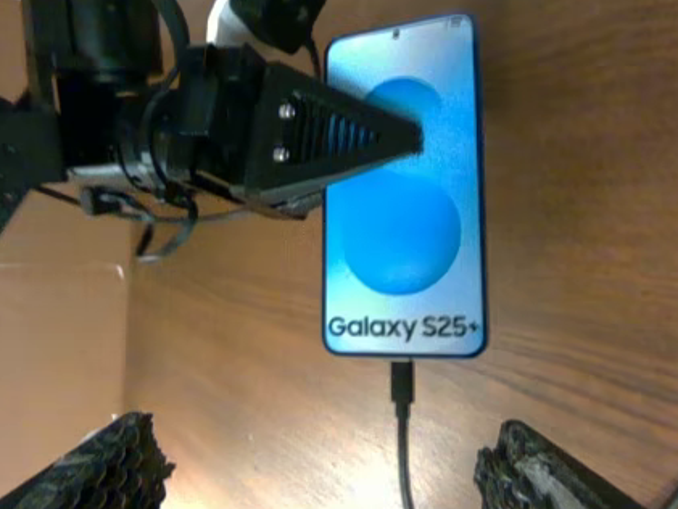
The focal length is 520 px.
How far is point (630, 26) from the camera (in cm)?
23.9
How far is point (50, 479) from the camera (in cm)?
6.8
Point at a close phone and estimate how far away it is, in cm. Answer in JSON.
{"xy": [405, 215], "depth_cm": 23.3}
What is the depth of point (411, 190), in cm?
23.3
